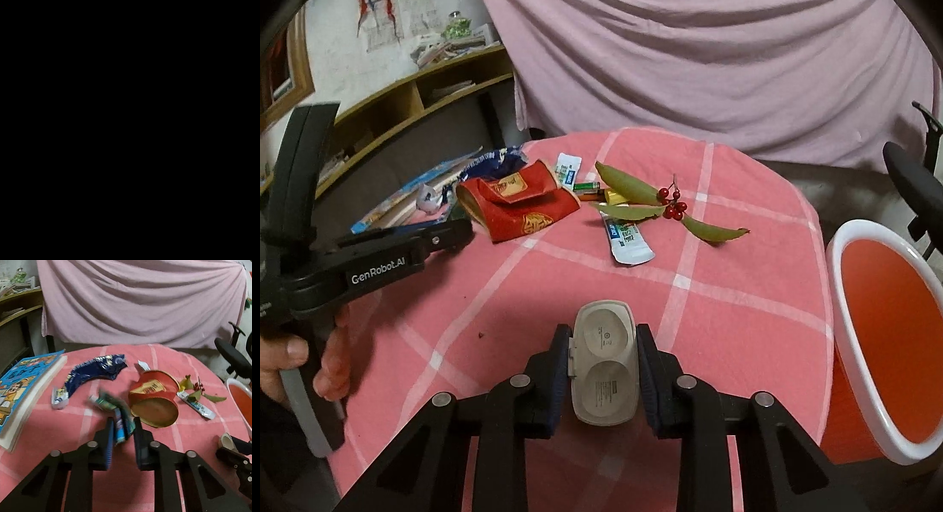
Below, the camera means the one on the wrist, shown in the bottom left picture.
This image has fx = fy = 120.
Depth of the pink checked tablecloth at (61, 420) from the viewer?

0.120 meters

What margin of depth does the spot at pixel (212, 357) have over the blurry green-and-blue wrapper at (120, 414)?

0.977 meters

Now find how far the blurry green-and-blue wrapper at (120, 414) is from the pink checked tablecloth at (61, 420).

0.068 meters

Find the depth of the spot at pixel (48, 440).

0.099 meters

Is the spot at pixel (75, 301) more remote from the camera than the spot at pixel (179, 332)?

no

Which is closer: the spot at pixel (110, 471), the spot at pixel (181, 434)?

the spot at pixel (110, 471)

In this picture, how far from the camera is the spot at pixel (126, 341)?

0.915 meters

